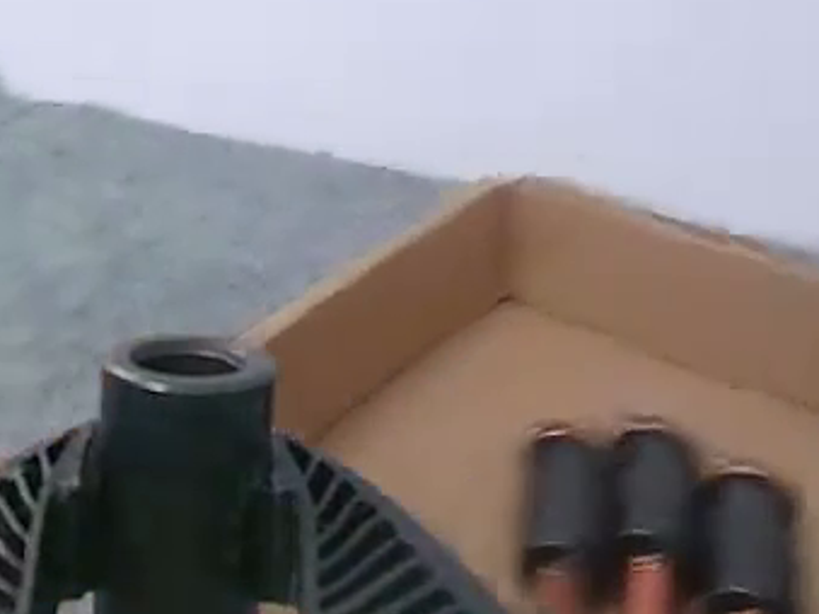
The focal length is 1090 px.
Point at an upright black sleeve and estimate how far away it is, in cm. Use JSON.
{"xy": [182, 537], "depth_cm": 11.3}
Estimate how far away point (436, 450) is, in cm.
26.5
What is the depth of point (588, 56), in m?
0.370
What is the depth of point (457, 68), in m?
0.390
